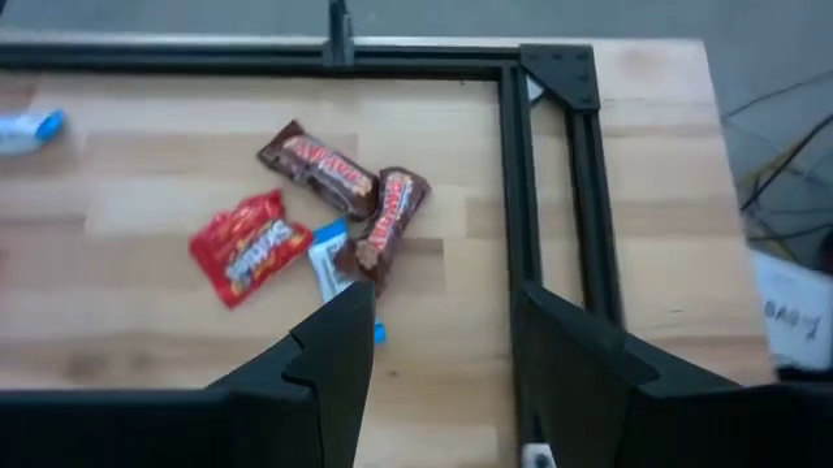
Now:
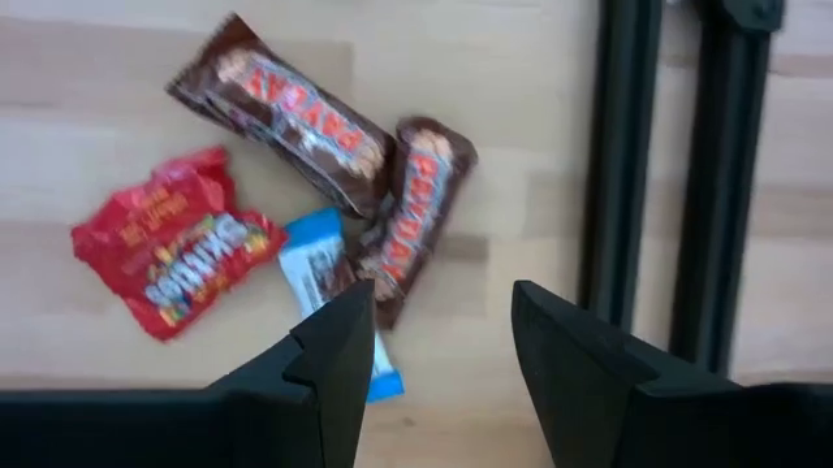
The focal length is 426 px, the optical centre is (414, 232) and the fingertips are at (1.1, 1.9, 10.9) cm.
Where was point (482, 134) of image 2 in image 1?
[434, 177]
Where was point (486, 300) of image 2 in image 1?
[444, 280]
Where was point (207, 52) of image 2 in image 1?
[278, 136]
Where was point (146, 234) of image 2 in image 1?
[231, 233]
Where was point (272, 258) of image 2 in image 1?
[304, 249]
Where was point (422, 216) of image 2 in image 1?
[394, 214]
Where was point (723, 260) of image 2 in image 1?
[601, 255]
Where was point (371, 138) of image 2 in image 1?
[365, 177]
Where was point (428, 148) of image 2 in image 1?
[397, 179]
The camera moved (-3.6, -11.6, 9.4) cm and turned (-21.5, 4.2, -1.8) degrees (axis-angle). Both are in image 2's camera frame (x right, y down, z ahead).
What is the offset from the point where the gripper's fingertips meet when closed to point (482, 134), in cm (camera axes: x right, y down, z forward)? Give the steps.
Match in image 1: (434, 177)
Lens distortion: small
With the camera's turn undone = (434, 177) rotated by (21.5, -4.2, 1.8) degrees = (408, -2)
Disparity in y = -2 - 134 = -136 px
Pixels from centre = -2 - 232 = -234 px
Depth = (focal length × move down - pixels from centre × move ahead) / disparity = (426 × (-11.6) - (-234) × 9.4) / (-136) = (-4941.6 - (-2199.6)) / (-136) = -2742 / (-136) = 20.2 cm
Right of the camera = (x - centre x) × depth / focal length = (482 - 414) × 20.2 / 426 = 3.2 cm
Down from the camera = (y - centre y) × depth / focal length = (134 - 232) × 20.2 / 426 = -4.6 cm
Offset = (right, down, depth) - fingertips = (3.2, -4.6, 20.2) - (1.1, 1.9, 10.9) = (2.1, -6.5, 9.3) cm
Would closing now pinch that exact spot? no
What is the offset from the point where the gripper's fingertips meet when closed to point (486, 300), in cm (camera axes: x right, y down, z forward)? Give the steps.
Match in image 1: (444, 280)
Lens distortion: small
With the camera's turn undone = (444, 280) rotated by (21.5, -4.2, 1.8) degrees = (414, 118)
Disparity in y = 118 - 300 = -182 px
Pixels from centre = 118 - 232 = -114 px
Depth = (focal length × move down - pixels from centre × move ahead) / disparity = (426 × (-11.6) - (-114) × 9.4) / (-182) = (-4941.6 - (-1071.6)) / (-182) = -3870 / (-182) = 21.3 cm
Right of the camera = (x - centre x) × depth / focal length = (486 - 414) × 21.3 / 426 = 3.6 cm
Down from the camera = (y - centre y) × depth / focal length = (300 - 232) × 21.3 / 426 = 3.4 cm
Offset = (right, down, depth) - fingertips = (3.6, 3.4, 21.3) - (1.1, 1.9, 10.9) = (2.5, 1.5, 10.4) cm
Would closing now pinch that exact spot? no
